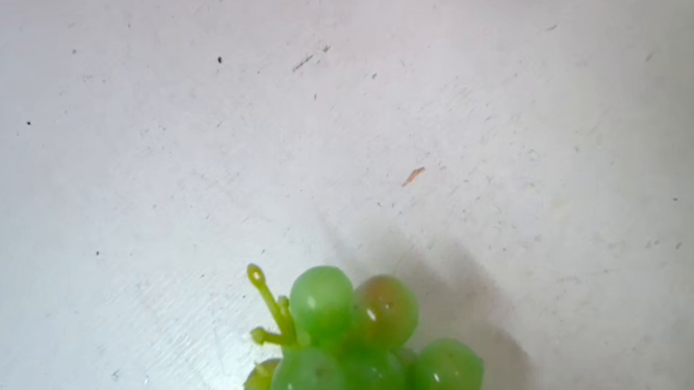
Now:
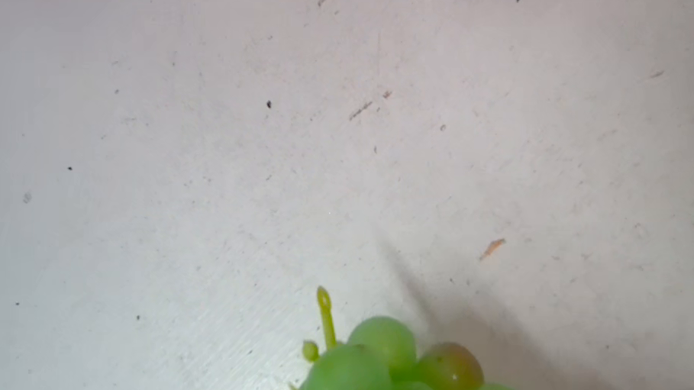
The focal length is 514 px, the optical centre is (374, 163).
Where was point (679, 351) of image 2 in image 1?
[560, 249]
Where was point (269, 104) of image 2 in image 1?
[219, 59]
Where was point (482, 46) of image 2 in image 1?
[409, 5]
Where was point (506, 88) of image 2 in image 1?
[429, 41]
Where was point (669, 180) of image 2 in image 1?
[558, 114]
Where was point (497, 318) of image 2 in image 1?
[416, 233]
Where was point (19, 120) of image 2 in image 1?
out of view
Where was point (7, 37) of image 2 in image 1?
out of view
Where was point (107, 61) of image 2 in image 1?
[63, 23]
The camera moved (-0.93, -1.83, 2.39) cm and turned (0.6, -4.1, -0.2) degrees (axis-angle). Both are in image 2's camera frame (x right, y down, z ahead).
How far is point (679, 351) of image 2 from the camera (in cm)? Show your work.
In image 1: (560, 249)
Lens distortion: small, but non-square pixels can throw off triangulation
Estimated depth: about 13.3 cm
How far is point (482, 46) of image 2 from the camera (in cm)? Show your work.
In image 1: (409, 5)
Lens distortion: small, but non-square pixels can throw off triangulation
Estimated depth: about 18.3 cm
